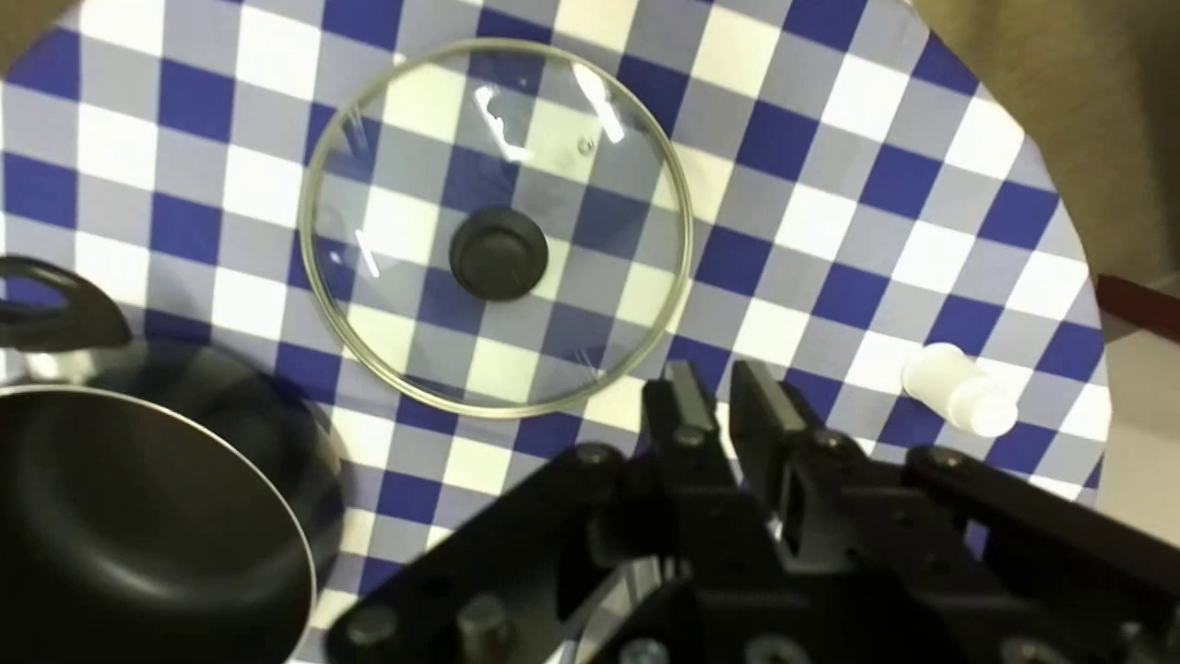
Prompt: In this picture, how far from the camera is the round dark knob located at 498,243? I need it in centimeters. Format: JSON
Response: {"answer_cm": 39.0}

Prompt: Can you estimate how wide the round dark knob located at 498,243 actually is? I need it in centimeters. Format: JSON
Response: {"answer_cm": 5.7}

